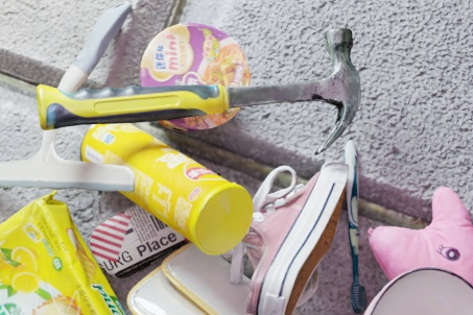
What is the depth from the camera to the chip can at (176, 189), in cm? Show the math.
Opposite edges: (89, 128), (243, 238)
Actual size parallel to the image plane: about 19.1 cm
Size in the image = sqrt((243 - 89)^2 + (238 - 128)^2) = 189 px
Focal length: about 960 px
Distance = focal length * actual size / size in the image = 960 * 19.1 / 189 = 97.0 cm
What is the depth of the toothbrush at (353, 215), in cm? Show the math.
Opposite edges: (348, 140), (359, 313)
Actual size parallel to the image plane: about 19.0 cm
Size in the image = sqrt((359 - 348)^2 + (313 - 140)^2) = 173 px
Distance = focal length * actual size / size in the image = 960 * 19.0 / 173 = 105.4 cm
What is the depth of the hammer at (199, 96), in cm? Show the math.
Opposite edges: (43, 129), (356, 68)
Actual size parallel to the image plane: about 31.7 cm
Size in the image = sqrt((356 - 43)^2 + (129 - 68)^2) = 319 px
Distance = focal length * actual size / size in the image = 960 * 31.7 / 319 = 95.4 cm
